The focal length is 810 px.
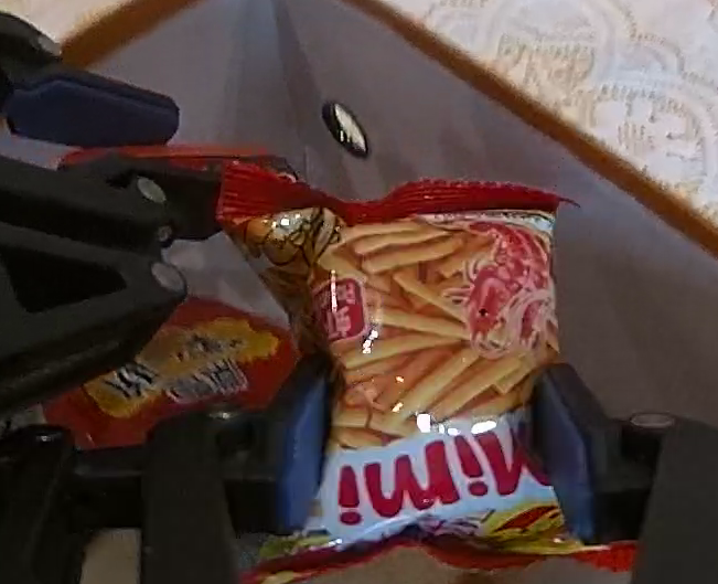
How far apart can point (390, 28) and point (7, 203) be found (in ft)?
0.40

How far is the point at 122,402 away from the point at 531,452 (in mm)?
110

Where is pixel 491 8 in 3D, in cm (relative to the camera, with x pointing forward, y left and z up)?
(37.1, -6.2, 13.4)

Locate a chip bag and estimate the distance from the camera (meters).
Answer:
(431,312), 0.136 meters

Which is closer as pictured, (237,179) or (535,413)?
(535,413)

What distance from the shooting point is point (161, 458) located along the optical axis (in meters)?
0.09

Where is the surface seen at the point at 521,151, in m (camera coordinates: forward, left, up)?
(0.193, -0.039, 0.033)

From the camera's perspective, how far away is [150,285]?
134 mm

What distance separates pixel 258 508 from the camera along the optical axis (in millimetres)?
96

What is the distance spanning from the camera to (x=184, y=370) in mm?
211

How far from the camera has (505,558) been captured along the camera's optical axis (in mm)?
129

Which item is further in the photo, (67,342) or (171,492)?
(67,342)

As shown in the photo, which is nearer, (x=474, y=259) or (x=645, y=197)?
(x=474, y=259)

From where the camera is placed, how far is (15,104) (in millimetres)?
176

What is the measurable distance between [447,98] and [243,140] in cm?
10.1

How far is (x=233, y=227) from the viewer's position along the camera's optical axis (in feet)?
0.50

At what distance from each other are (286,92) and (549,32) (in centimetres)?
14.6

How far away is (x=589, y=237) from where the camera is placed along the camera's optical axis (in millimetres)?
192
